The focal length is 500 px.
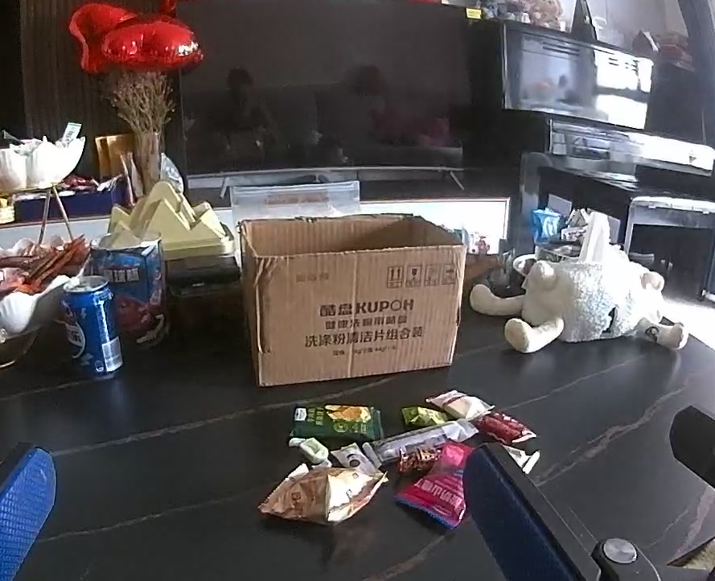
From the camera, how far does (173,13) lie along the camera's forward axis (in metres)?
1.557

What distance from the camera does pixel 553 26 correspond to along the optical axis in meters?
1.905

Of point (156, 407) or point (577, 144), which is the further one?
point (577, 144)

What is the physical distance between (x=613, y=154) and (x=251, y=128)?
144.9cm

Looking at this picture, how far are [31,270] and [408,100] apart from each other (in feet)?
5.549

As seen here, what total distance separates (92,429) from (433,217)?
1511 millimetres

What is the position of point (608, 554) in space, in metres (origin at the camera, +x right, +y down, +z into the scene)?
(0.048, 0.046, 0.072)

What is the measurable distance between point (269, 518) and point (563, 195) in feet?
7.281

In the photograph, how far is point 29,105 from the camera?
1.591 m

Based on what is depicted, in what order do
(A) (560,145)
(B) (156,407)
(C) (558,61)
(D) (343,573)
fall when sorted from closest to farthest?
(D) (343,573)
(B) (156,407)
(A) (560,145)
(C) (558,61)

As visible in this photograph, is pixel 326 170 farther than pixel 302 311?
Yes

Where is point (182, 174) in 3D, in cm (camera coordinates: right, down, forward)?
(-66.4, -45.6, 178.5)

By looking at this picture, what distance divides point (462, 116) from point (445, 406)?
1.767 metres

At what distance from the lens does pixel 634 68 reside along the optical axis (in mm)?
1959

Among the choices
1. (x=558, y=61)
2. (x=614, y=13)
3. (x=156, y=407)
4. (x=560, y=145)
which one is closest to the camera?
(x=156, y=407)

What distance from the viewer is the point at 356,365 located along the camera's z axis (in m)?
0.549

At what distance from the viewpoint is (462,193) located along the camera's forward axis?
6.127 feet

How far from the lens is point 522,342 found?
2.010ft

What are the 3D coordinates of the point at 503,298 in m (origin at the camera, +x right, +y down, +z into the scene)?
(0.226, 0.010, 0.735)

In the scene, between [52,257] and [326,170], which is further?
[326,170]

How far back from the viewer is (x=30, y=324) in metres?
0.488

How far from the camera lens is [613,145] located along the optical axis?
1737 mm

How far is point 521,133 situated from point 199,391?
5.454 feet
